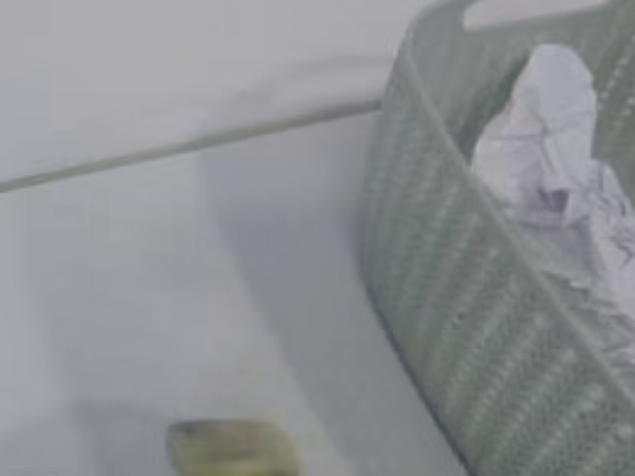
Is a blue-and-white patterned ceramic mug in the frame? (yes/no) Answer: no
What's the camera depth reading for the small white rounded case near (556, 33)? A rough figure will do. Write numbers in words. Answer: no small white rounded case in view
